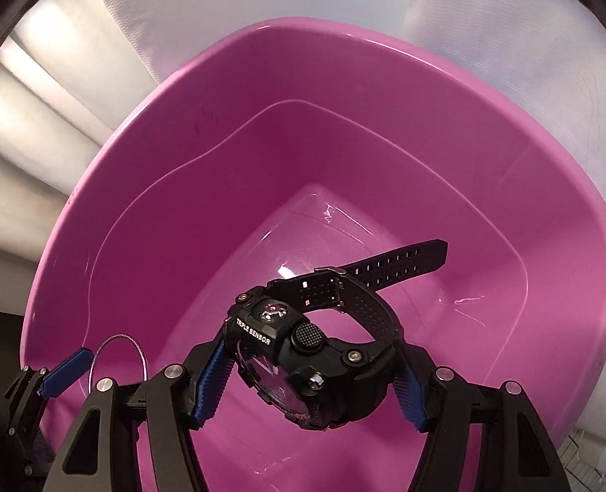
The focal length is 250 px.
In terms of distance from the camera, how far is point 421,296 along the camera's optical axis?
0.223m

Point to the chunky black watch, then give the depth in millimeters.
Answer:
(308, 353), 72 millimeters

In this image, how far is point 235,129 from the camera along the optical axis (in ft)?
0.624

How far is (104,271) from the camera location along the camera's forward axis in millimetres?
171

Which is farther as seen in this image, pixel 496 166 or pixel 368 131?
pixel 368 131

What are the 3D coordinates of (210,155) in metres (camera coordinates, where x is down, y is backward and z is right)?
(-0.076, -0.192, -0.077)

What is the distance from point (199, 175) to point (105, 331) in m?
0.189

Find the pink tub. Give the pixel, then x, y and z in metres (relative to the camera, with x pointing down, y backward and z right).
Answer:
[390, 107], at (-0.083, -0.127, 0.051)

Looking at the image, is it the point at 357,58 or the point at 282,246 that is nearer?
the point at 357,58

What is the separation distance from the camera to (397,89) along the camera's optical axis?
11.2 cm

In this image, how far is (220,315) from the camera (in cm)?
25.1

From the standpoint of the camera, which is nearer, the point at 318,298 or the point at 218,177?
the point at 318,298

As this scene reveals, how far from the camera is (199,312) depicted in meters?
0.255

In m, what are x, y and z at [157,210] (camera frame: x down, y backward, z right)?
(-0.032, -0.187, -0.123)

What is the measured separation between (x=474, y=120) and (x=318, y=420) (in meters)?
0.146

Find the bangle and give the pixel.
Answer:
[117, 355]

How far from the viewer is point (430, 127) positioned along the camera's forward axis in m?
0.117

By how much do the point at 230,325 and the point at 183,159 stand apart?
0.147 m

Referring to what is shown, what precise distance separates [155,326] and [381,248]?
264 millimetres

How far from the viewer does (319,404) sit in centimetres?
6.7
